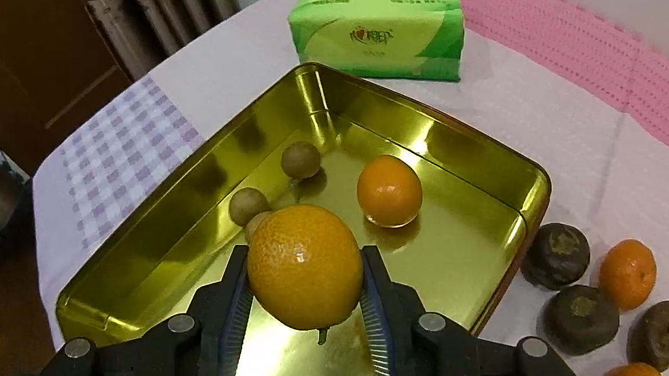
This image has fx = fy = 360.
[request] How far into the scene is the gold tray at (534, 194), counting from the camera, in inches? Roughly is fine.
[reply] Close to 6 inches.
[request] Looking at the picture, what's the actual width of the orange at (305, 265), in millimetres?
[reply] About 35 millimetres across.
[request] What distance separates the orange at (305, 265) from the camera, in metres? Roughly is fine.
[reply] 0.10 metres from the camera.
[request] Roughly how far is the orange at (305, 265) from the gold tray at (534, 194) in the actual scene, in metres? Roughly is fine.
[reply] About 0.14 metres, straight-line.
